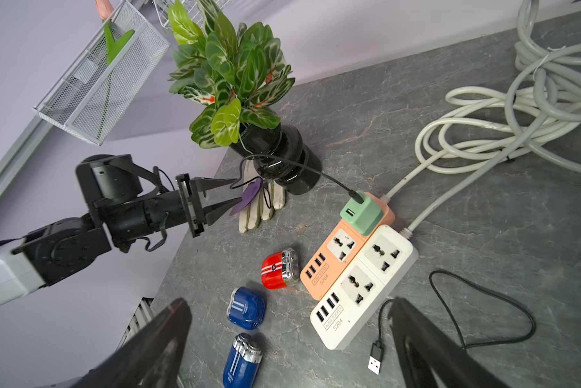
You're trying to reach the vase at (278, 151). Move left or right? left
Check whether the green adapter at (362, 211) sits less than 12 cm away from the jaw tips. Return a boolean. false
Along the gripper's pointing direction, how far is the fingertip plane from the red shaver at (272, 272)? 20.3 cm
How far apart are the fingertips and the blue shavers at (246, 307)? 31.0 cm
Is the orange strip at (328, 260) beyond where the jaws end up after a 29 cm advance along their pointing direction? Return a boolean. false
Which of the glove at (261, 215) and the white strip at (362, 285) sits nearer to my fingertips? the white strip
